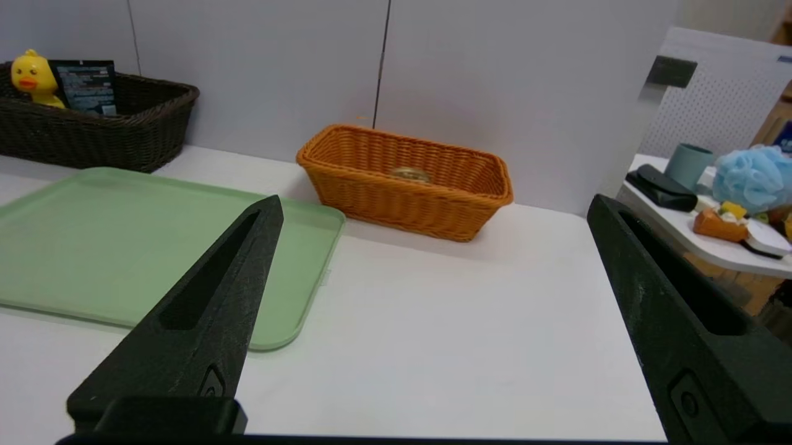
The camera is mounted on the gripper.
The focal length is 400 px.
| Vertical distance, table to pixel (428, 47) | 9 in. |
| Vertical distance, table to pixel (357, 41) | 9 in. |
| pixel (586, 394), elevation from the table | 0 in. |
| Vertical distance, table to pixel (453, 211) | 2 in. |
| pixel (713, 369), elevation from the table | 9 in. |
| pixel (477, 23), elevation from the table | 11 in. |
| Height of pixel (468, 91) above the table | 7 in. |
